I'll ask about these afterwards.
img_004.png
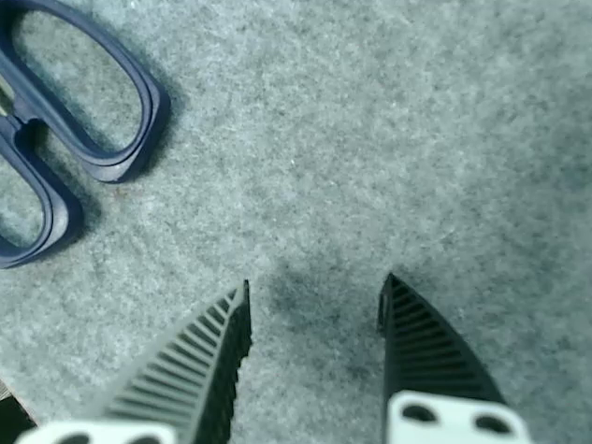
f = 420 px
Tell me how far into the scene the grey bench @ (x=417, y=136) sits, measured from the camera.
Approximately 0.116m.
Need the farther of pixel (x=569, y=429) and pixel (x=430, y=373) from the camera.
Pixel (x=569, y=429).
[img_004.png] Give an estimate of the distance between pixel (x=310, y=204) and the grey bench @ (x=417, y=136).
Approximately 0.035m.
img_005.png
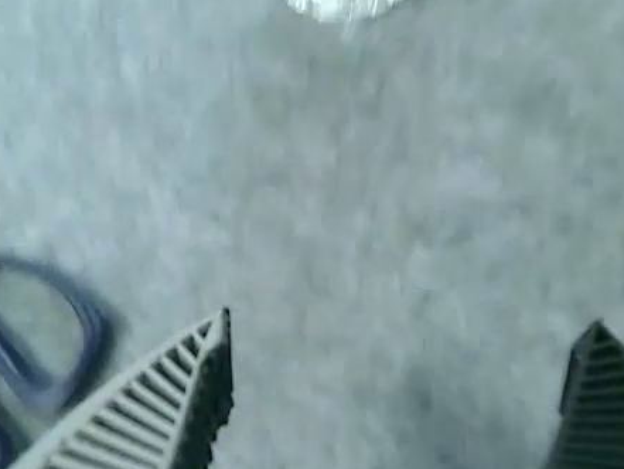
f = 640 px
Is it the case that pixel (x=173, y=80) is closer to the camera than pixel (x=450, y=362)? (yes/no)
No.
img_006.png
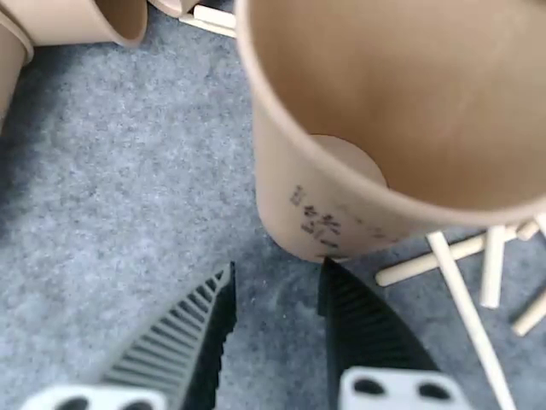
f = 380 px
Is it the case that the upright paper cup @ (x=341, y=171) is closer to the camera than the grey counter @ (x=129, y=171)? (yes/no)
Yes.
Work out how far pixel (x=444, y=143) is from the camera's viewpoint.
Approximately 0.105m.
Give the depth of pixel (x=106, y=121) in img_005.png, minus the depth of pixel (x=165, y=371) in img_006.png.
0.147m.
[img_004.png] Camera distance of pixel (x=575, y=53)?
Approximately 0.110m.
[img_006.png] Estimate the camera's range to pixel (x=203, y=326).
Approximately 0.093m.
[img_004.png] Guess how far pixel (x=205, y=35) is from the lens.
Approximately 0.120m.
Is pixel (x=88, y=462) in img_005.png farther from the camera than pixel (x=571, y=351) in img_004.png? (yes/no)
No.
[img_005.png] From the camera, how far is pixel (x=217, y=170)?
Approximately 0.206m.
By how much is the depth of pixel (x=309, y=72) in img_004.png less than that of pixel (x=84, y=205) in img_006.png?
0.025m.
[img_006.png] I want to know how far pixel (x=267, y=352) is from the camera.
Approximately 0.132m.
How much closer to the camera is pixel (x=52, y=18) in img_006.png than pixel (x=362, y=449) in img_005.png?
0.037m.
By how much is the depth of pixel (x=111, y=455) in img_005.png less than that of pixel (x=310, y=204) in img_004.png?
0.035m.
